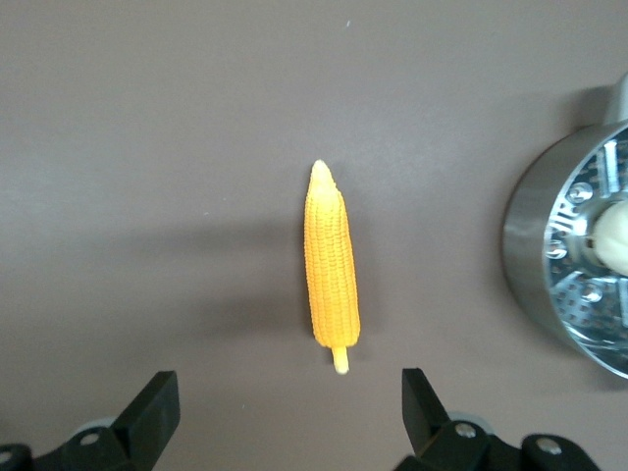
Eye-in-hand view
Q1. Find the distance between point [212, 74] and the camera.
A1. 37.3 cm

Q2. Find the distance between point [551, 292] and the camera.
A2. 30.3 cm

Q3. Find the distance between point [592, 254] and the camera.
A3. 36.9 cm

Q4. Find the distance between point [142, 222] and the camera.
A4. 39.0 cm

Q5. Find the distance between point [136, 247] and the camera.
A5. 39.3 cm

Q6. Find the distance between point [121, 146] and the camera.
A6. 38.2 cm

